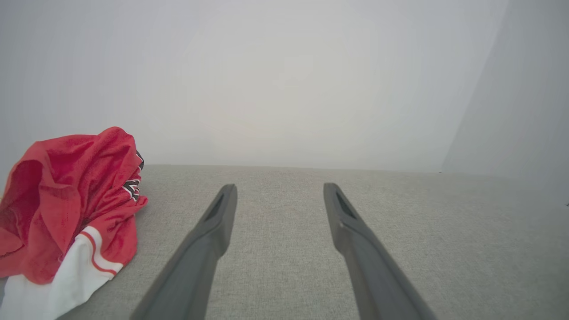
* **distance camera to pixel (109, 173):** 25.9 centimeters
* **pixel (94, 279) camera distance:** 20.3 centimeters
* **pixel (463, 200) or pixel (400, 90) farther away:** pixel (400, 90)
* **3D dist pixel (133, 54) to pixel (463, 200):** 69.0 centimeters
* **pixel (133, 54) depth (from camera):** 46.5 centimeters
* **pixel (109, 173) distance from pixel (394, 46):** 65.4 centimeters
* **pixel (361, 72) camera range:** 57.0 centimeters
